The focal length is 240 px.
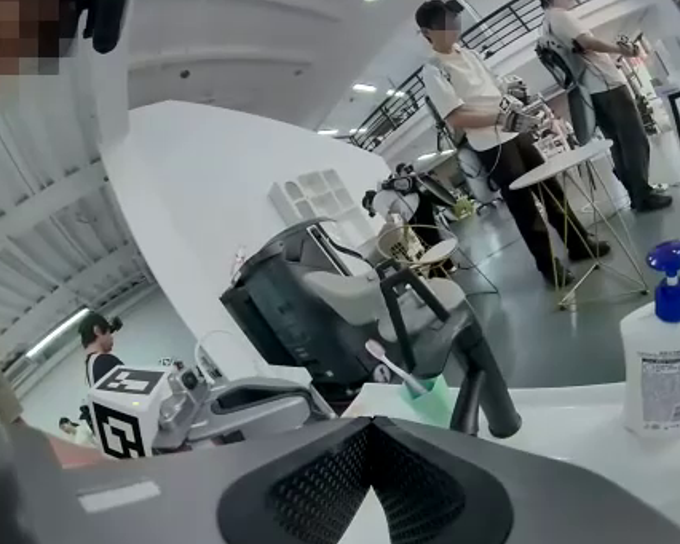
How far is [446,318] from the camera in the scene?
745mm

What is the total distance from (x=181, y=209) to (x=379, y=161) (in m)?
3.651

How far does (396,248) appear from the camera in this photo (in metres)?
1.778

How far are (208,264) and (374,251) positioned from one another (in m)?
1.589

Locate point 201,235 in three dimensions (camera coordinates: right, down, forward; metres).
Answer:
(-1.360, -0.380, 2.292)

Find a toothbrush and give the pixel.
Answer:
[382, 356]

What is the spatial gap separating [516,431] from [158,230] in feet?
6.273

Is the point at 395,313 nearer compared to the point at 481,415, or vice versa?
the point at 481,415

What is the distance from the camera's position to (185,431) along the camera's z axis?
6.31 inches

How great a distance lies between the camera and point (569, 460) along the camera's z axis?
0.140 metres

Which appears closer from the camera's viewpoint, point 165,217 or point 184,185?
point 165,217

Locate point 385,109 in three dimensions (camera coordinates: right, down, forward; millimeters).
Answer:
(953, -3885, 5208)

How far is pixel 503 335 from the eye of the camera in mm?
1059

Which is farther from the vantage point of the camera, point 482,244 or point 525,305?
point 482,244

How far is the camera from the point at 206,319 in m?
1.433

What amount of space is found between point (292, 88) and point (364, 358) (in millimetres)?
5628

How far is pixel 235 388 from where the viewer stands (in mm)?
229

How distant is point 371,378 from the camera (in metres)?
1.287
